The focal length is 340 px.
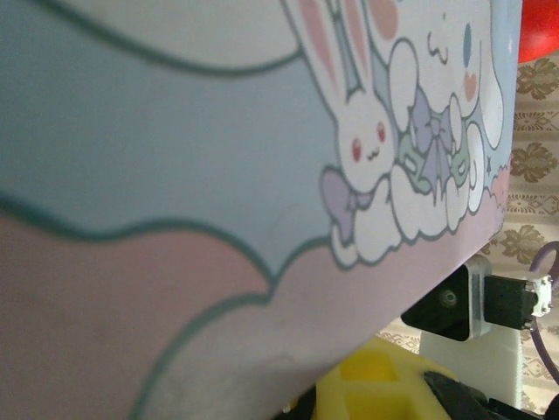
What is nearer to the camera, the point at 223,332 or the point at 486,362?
the point at 223,332

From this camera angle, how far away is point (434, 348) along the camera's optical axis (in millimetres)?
184

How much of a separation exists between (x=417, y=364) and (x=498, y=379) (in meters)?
0.136

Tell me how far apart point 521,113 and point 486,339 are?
564 millimetres

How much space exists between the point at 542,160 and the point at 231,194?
0.694 meters

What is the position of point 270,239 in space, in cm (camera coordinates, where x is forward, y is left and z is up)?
(5.2, 0.2, -0.4)

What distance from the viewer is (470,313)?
164mm

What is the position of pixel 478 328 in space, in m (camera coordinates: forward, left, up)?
(0.166, -0.096, -0.058)

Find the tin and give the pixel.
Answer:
(218, 175)

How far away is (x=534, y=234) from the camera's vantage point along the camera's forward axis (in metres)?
0.577

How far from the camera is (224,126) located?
0.045 metres

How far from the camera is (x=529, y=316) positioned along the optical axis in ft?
0.524

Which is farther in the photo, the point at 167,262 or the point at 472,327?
the point at 472,327

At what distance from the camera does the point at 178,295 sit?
0.043m

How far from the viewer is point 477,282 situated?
0.166 m

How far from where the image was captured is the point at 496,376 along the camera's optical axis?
6.46 inches

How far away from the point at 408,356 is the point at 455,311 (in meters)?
0.120

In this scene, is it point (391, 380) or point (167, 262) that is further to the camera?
point (391, 380)
